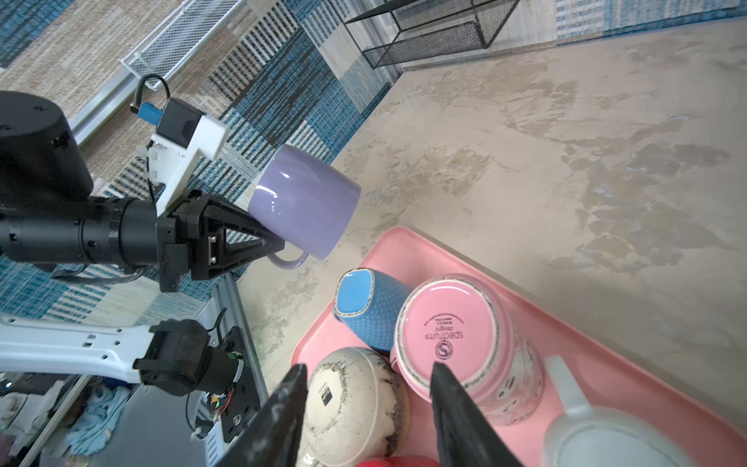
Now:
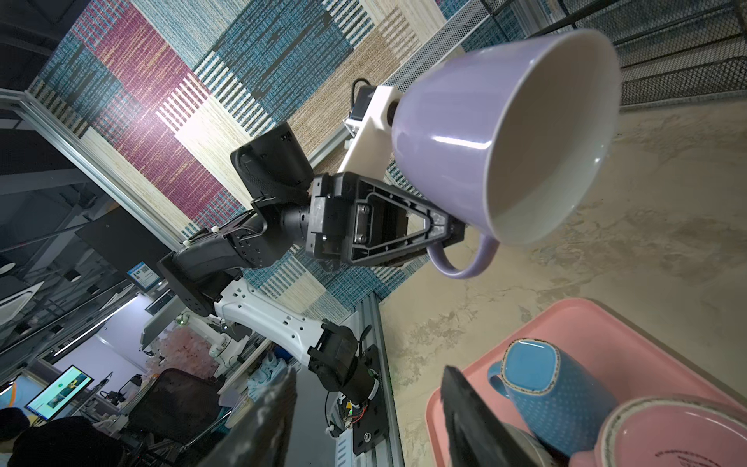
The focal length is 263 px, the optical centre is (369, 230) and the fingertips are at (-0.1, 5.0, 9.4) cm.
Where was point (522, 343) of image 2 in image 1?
[348, 276]
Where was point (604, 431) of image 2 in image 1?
[397, 321]
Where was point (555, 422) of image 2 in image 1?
[376, 329]
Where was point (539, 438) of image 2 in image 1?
[372, 346]
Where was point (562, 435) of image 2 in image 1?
[384, 337]
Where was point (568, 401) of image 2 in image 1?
[382, 309]
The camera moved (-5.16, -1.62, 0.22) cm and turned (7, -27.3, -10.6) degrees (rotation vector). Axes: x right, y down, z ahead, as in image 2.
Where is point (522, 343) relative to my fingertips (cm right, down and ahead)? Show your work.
In image 1: (348, 276)
Lens distortion: small
Without the rotation = (348, 276) rotated by (-7, 27.3, 10.6) degrees = (467, 322)
Shift in x = 467 - 522 = -55 px
Pixels from centre = 467 - 369 = 98 px
Depth = (focal length · move right - pixels from centre · move ahead) / shift = (263 · (-5.16) - 98 · 0.22) / (-55) = (-1357.08 - 21.56) / (-55) = -1378.64 / (-55) = 25.1 cm
Right of the camera ≈ 14.6 cm
Down from the camera ≈ 10.2 cm
Offset = (right, down, depth) - fingertips = (14.6, 10.2, 25.1) - (-0.1, 5.0, 9.4) = (14.7, 5.2, 15.7) cm
Is that point where the fingertips would close? no
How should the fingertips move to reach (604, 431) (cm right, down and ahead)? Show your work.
In image 1: (397, 321)
Lens distortion: small
Without the rotation = (397, 321) rotated by (-7, 27.3, 10.6) degrees = (521, 397)
Shift in x = 521 - 604 = -83 px
Pixels from centre = 521 - 369 = 152 px
Depth = (focal length · move right - pixels from centre · move ahead) / shift = (263 · (-5.16) - 152 · 0.22) / (-83) = (-1357.08 - 33.44) / (-83) = -1390.52 / (-83) = 16.8 cm
Right of the camera ≈ 15.1 cm
Down from the camera ≈ 12.1 cm
Offset = (right, down, depth) - fingertips = (15.1, 12.1, 16.8) - (-0.1, 5.0, 9.4) = (15.2, 7.1, 7.4) cm
Is that point where the fingertips would close? no
